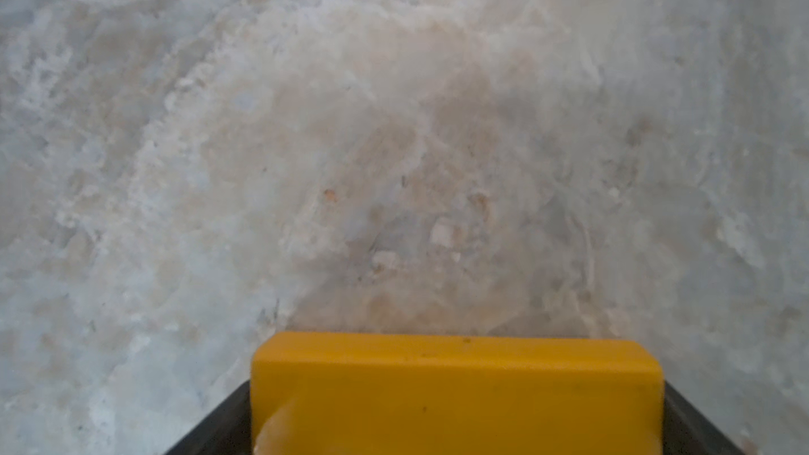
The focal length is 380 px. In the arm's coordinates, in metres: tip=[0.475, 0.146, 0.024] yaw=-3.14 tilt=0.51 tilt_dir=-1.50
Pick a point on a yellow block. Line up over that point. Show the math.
Yellow block: at (434, 416)
Spot straight below the gripper: (448, 395)
Gap right in the image ≈ -0.002 m
Gap up in the image ≈ 0.004 m
Image right, in the arm's axes = (cos(yaw), sin(yaw)) = (cos(-3.14), sin(-3.14)) = (-1.000, -0.002)
Image up, in the arm's axes = (-sin(yaw), cos(yaw)) = (0.002, -1.000)
Move = gap right × image right + gap up × image up = -0.002 × (-1.000, -0.002) + 0.004 × (0.002, -1.000) = (0.002, -0.004) m
Goal = tip + move = (0.475, 0.146) + (0.002, -0.004) = (0.477, 0.142) m
Distance to move = √(0.002² + (-0.004)²) = 0.004 m
Lined up before the move (within 0.02 m)? 0.004 < 0.02, so yes
